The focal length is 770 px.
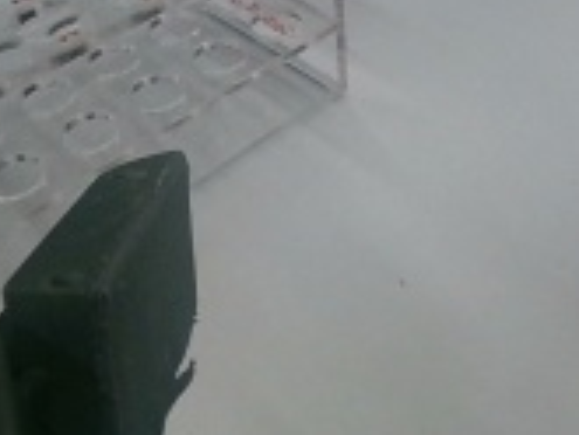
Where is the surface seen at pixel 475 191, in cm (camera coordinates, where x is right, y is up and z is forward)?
(5.9, 0.8, 23.6)

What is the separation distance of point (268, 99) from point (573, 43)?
0.12m

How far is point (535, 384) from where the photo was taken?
0.19 meters

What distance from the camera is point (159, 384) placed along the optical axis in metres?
0.09

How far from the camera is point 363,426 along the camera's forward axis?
0.19 metres

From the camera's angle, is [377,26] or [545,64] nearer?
[545,64]

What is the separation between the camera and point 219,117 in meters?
0.25

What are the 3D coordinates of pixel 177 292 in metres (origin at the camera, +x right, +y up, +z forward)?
(-0.014, -0.009, 0.097)

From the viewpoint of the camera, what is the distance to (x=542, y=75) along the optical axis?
0.886ft

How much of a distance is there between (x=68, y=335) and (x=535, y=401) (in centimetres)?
14.4

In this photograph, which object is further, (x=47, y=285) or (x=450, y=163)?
(x=450, y=163)

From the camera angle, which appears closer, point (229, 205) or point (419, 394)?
point (419, 394)

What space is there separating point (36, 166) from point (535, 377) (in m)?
0.14

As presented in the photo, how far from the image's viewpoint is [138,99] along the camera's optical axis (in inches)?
8.83

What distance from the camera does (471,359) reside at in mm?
197

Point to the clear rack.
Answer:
(29, 110)

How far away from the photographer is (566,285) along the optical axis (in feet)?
0.69
